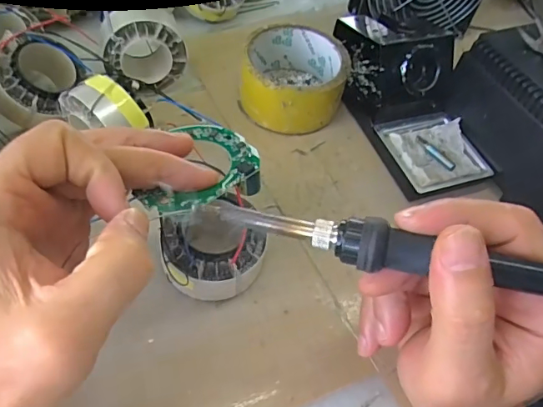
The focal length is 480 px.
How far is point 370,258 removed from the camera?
0.627ft

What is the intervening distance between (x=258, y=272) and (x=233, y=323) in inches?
1.49

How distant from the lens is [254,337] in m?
0.29

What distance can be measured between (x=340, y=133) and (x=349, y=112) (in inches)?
1.05

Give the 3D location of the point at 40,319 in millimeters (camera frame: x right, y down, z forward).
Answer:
(-73, 37, 152)

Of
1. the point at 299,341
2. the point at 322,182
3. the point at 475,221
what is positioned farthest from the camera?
the point at 322,182

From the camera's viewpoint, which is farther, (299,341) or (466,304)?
(299,341)

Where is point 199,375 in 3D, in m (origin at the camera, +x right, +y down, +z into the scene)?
(-0.041, 0.099, 0.276)

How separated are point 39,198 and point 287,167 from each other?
0.21 meters

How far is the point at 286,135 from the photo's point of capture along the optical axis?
39.0 centimetres

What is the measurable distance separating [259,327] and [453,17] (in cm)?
36.2

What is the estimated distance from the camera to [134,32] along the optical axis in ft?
1.18

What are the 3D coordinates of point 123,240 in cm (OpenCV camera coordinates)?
(-5.3, 1.3, 17.2)

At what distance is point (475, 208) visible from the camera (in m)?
0.19

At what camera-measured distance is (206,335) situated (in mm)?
291

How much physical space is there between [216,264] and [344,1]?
35.6cm

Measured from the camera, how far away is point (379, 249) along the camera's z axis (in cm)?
19.0

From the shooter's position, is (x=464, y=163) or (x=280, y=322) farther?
(x=464, y=163)

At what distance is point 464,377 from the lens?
0.592 feet

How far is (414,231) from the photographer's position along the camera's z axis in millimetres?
191

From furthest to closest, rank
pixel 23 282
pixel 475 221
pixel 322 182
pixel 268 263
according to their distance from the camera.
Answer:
pixel 322 182
pixel 268 263
pixel 475 221
pixel 23 282

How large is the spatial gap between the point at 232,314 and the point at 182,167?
0.379 ft
